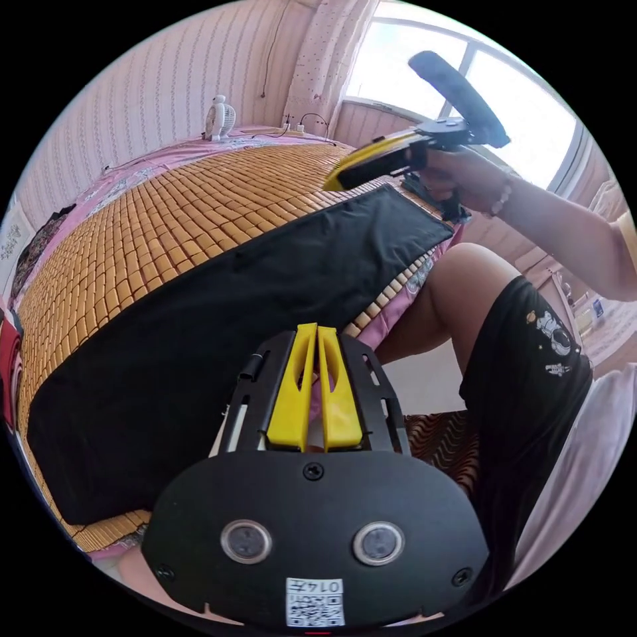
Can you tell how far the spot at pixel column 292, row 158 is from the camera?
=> 59.7 cm
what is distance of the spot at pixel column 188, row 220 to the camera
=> 31.5 cm
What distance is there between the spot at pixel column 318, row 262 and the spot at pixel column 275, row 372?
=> 23.6 cm
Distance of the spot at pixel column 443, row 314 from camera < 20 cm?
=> No
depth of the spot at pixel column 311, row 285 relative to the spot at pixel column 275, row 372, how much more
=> 17.6 cm
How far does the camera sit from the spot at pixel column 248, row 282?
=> 24.4 cm
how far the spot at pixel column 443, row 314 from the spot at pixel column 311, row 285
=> 29.6 cm
